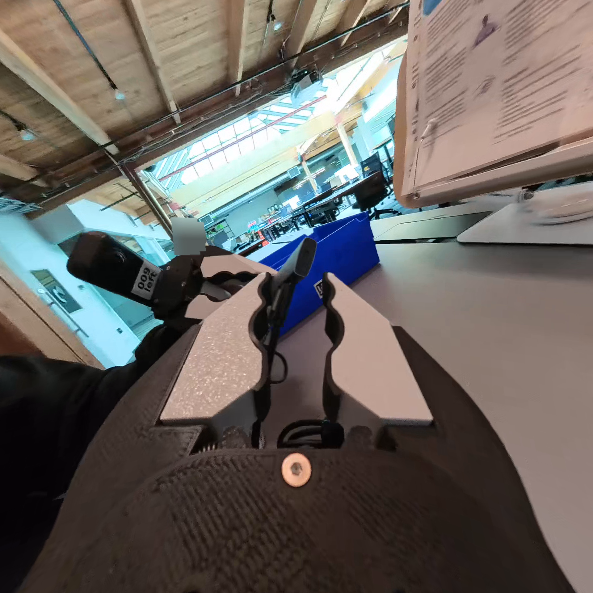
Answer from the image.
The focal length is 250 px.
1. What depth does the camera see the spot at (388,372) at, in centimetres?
7.5 centimetres
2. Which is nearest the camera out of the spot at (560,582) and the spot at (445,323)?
The spot at (560,582)
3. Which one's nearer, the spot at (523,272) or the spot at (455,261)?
The spot at (523,272)
